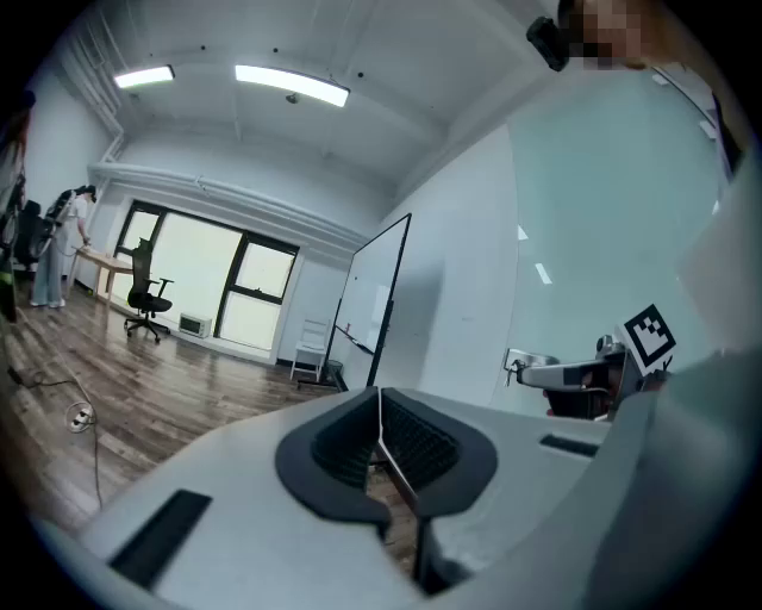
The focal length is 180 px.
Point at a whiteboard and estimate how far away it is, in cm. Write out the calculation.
Location: (369, 286)
Edge pixels: (355, 341), (383, 232)
Size in the image = √((383 - 355)² + (341 - 232)²) = 113 px
Actual size ≈ 91.8 cm
Distance from the camera = focal length · actual size / size in the image = 180 · 91.8 / 113 = 146.2 cm
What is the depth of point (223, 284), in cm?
224.6
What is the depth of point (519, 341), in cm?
51.6
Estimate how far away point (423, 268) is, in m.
1.373
